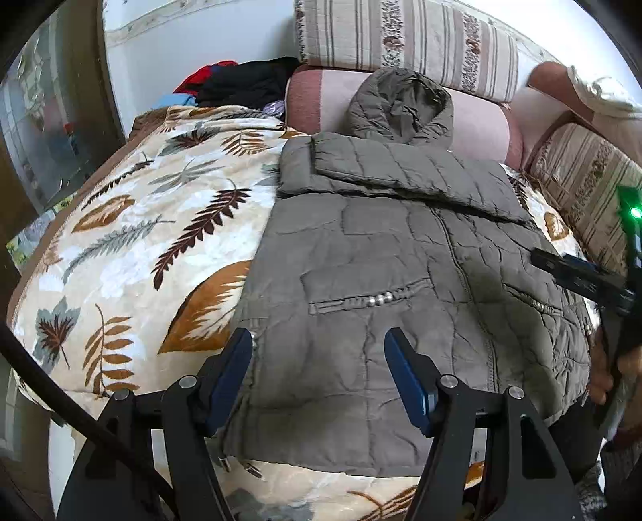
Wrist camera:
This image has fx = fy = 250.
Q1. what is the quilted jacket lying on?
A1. a leaf-print blanket

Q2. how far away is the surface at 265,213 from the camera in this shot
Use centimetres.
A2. 37

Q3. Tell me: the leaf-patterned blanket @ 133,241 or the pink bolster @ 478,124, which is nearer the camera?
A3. leaf-patterned blanket

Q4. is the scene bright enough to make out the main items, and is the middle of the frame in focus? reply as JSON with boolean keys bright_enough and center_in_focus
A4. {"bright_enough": true, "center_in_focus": true}

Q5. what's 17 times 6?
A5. 102

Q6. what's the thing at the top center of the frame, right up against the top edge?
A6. It's a striped cushion with patterned bands.

